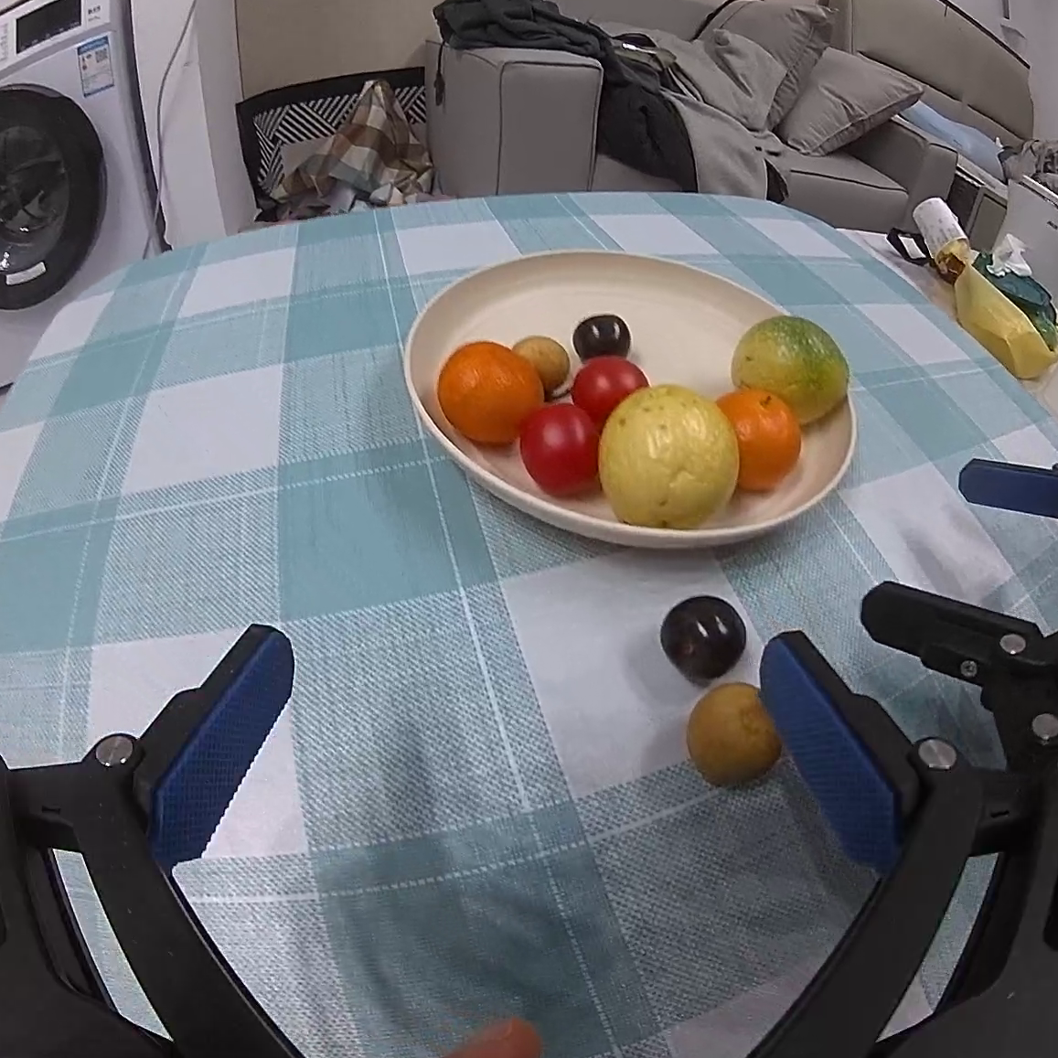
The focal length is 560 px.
- Would a small pan to the left move the yellow bag at x=996, y=322 closer to the edge of the picture?
- yes
- When the yellow bag at x=996, y=322 is dragged toward the photo's centre, which side of it leads, right or left?
- left
